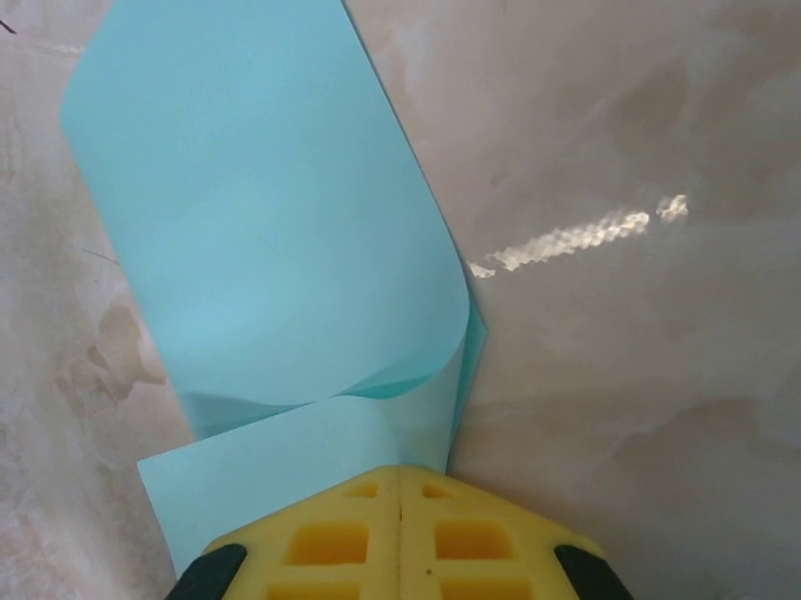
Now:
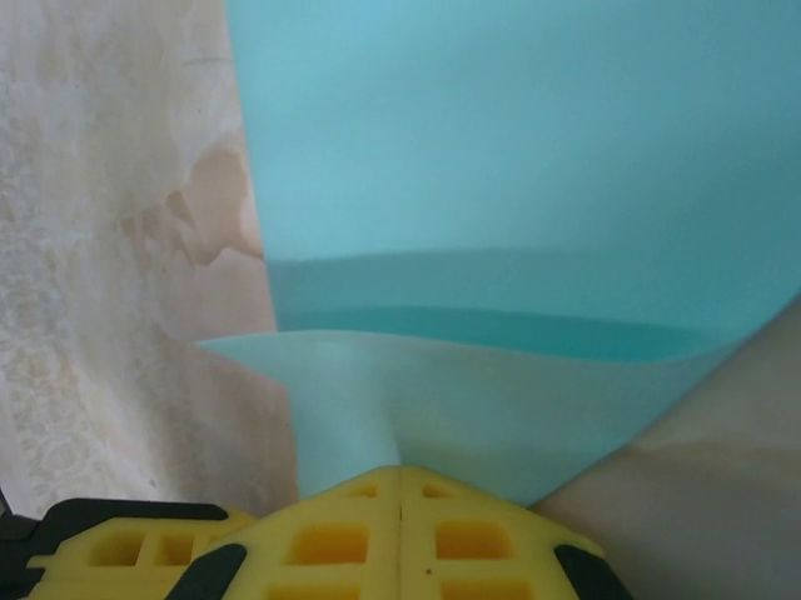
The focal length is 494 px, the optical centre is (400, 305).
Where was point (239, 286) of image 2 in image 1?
[151, 409]
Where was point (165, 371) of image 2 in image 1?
[113, 501]
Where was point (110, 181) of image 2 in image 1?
[41, 349]
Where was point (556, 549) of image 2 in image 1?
on the gripper
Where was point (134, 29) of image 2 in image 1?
[39, 230]
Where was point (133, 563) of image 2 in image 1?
out of view
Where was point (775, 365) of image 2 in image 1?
[446, 371]
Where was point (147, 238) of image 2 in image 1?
[77, 389]
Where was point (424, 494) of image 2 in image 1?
on the gripper
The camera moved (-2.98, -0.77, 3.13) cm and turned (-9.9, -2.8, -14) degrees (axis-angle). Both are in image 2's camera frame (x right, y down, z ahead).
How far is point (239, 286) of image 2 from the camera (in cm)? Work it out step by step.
Match in image 1: (151, 409)
Lens distortion: small
Without the rotation = (151, 409) rotated by (9.9, 2.8, 14) degrees = (176, 264)
Disparity in x = 176 - 239 = -63 px
Pixels from centre = 176 - 400 = -224 px
Depth = (focal length · move right - pixels from centre · move ahead) / disparity = (494 · (-2.98) - (-224) · 3.13) / (-63) = (-1472.12 - (-701.12)) / (-63) = -771 / (-63) = 12.2 cm
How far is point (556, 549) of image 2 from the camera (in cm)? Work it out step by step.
Match in image 1: it moves with the camera, so can't triangulate
Depth by eye ≈ 6.2 cm
